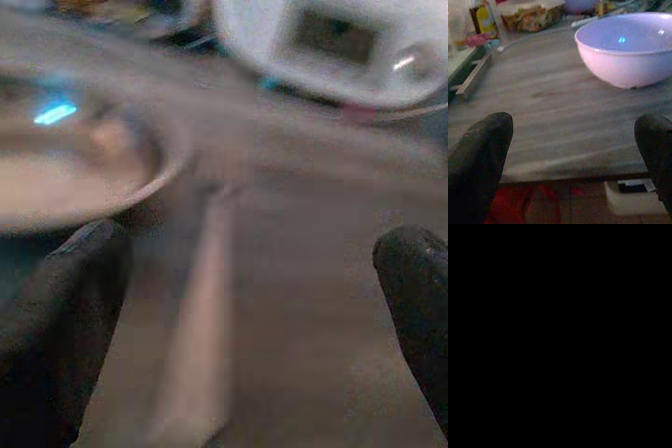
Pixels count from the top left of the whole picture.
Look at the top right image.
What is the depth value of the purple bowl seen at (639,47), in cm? 26.1 cm
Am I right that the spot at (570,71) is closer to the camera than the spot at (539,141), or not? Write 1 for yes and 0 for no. 0
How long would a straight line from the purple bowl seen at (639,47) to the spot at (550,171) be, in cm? 20.4 cm
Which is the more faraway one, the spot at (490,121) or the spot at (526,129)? the spot at (526,129)
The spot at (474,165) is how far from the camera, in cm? 6.1 cm
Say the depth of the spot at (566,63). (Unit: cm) 30.1 cm
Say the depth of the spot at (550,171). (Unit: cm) 16.3 cm
